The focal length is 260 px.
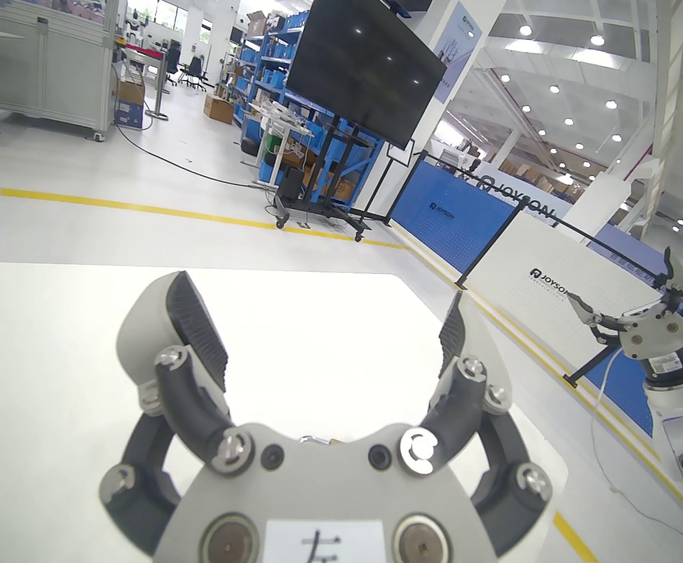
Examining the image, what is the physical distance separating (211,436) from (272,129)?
364.2 centimetres

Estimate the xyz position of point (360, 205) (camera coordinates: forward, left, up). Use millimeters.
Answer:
(3283, -372, 980)

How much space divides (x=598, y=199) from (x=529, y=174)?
1807 mm

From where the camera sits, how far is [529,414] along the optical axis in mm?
1647

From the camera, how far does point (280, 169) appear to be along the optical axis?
10.276 feet

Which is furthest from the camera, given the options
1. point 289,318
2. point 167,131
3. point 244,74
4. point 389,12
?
point 244,74

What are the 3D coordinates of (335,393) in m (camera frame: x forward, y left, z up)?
(0.366, -0.006, -0.161)

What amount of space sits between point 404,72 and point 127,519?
2.685 meters

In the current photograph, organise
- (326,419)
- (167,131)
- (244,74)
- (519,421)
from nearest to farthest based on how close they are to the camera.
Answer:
(326,419) < (519,421) < (167,131) < (244,74)

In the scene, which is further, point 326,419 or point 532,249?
point 532,249

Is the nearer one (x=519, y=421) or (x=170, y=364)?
(x=170, y=364)

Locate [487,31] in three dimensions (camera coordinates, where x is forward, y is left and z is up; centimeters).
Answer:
(248.8, -166.1, 268.2)

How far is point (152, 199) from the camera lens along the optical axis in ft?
5.959

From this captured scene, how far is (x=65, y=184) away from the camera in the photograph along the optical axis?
150.4cm

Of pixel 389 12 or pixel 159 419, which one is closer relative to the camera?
pixel 159 419

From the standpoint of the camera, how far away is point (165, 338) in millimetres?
81

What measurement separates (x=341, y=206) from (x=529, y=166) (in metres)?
5.501

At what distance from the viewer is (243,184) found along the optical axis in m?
2.785

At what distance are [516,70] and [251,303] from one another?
642.0 centimetres

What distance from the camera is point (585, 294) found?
6.788ft

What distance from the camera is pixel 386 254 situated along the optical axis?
9.499 ft

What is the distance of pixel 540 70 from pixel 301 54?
479.2 centimetres

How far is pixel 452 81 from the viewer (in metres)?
2.756
